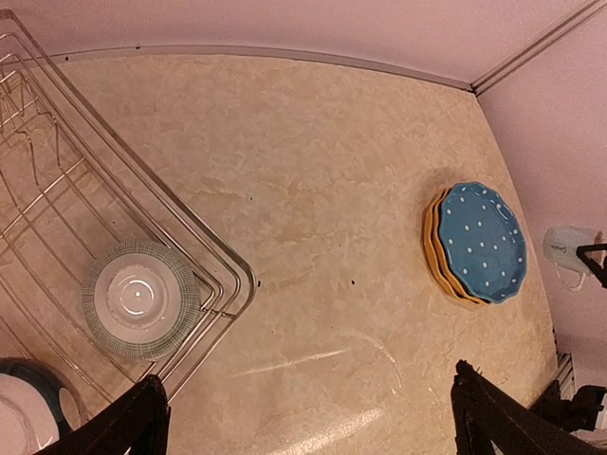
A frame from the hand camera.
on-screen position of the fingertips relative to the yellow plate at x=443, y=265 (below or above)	below
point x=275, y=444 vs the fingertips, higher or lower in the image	lower
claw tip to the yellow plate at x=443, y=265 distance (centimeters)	39.1
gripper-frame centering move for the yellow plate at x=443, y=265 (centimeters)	right 19.3; down 15.1
